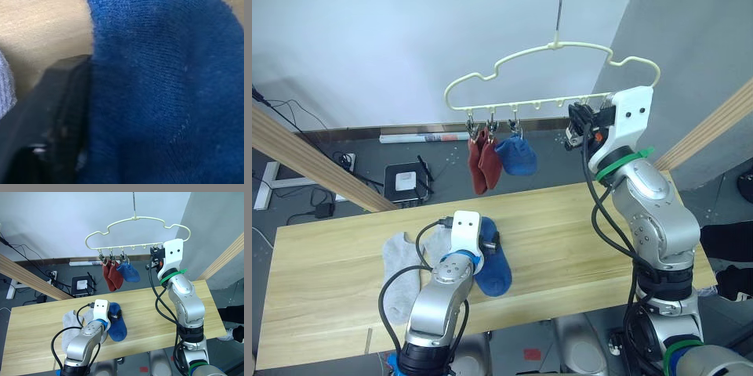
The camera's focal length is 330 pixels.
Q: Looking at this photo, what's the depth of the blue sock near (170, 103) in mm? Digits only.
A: 98
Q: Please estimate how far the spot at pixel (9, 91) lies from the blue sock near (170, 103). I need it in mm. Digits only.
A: 47
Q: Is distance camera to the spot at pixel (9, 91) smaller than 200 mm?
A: Yes
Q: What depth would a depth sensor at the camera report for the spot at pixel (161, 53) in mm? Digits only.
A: 98
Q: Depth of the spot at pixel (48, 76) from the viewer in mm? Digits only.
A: 81
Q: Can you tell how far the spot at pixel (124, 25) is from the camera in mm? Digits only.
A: 99
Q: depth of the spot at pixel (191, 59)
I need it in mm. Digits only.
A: 100
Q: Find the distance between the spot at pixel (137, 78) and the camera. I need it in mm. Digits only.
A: 98
